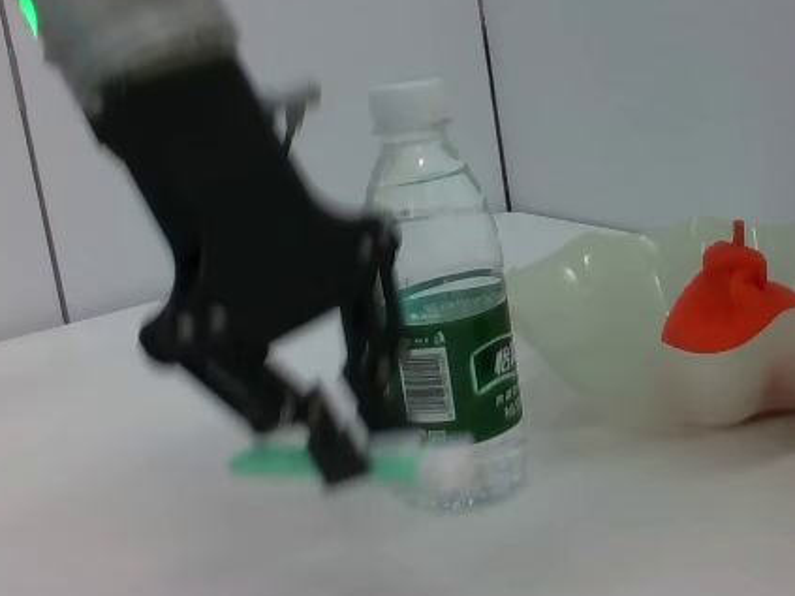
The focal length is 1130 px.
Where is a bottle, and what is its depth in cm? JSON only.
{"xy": [457, 382], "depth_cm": 46.0}
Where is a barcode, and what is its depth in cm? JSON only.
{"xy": [423, 367], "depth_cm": 45.9}
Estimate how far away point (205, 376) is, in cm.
33.4
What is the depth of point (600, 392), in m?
0.55
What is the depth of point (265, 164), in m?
0.34
